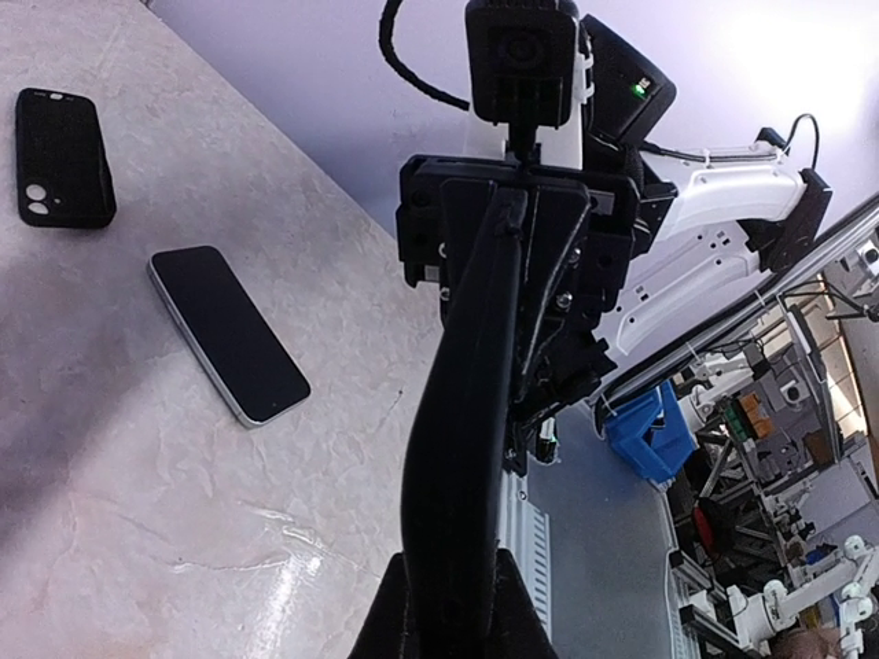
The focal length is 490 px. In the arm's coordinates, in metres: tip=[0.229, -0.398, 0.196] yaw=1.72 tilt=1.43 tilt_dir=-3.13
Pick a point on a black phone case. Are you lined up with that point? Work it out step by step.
Black phone case: at (59, 143)
Spot straight below the gripper: (172, 652)
Error right in the image ≈ -0.239 m
Error up in the image ≈ 0.259 m
Image right, in the arm's axes = (cos(yaw), sin(yaw)) = (cos(1.72), sin(1.72)) = (-0.149, 0.989)
Image up, in the arm's axes = (-sin(yaw), cos(yaw)) = (-0.989, -0.149)
Move = error right × image right + error up × image up = -0.239 × (-0.149, 0.989) + 0.259 × (-0.989, -0.149) = (-0.221, -0.275) m
Goal = tip + move = (0.229, -0.398) + (-0.221, -0.275) = (0.008, -0.673) m
Distance to move = √((-0.221)² + (-0.275)²) = 0.353 m
Lined up (within 0.02 m)? 0.353 ≥ 0.02, so no
